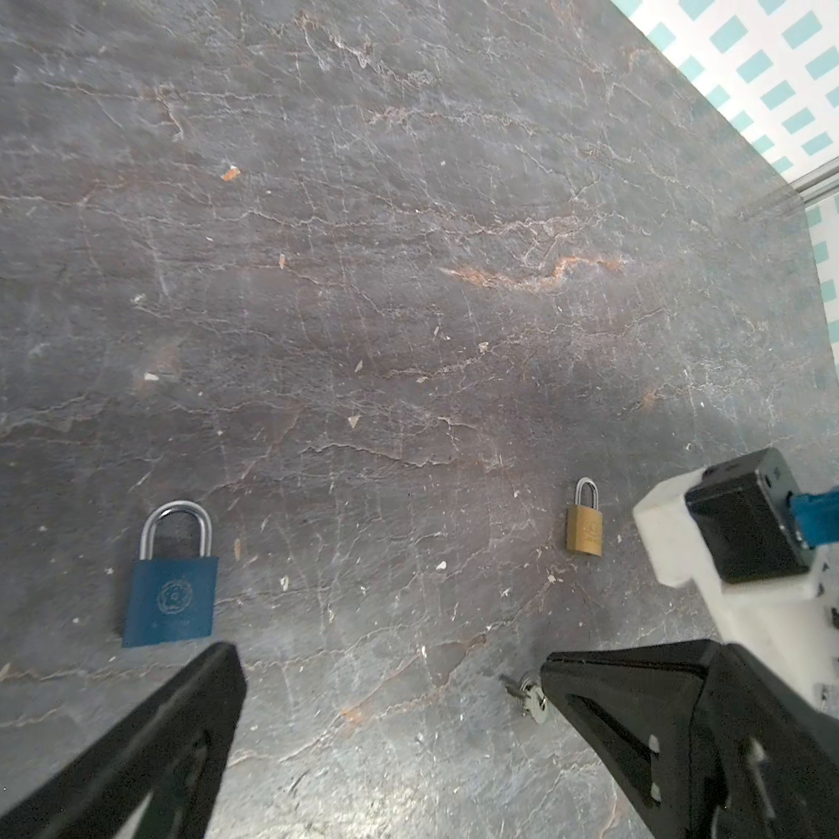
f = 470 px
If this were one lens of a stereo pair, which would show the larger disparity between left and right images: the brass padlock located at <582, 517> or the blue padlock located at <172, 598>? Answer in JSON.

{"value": "the blue padlock"}

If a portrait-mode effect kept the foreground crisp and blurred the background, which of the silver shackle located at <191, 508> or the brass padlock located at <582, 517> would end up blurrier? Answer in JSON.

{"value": "the brass padlock"}

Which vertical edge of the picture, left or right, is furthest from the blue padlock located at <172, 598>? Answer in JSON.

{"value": "right"}

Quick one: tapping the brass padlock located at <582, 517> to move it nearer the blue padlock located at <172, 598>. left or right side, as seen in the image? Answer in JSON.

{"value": "right"}

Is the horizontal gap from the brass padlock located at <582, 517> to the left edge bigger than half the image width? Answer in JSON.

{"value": "yes"}

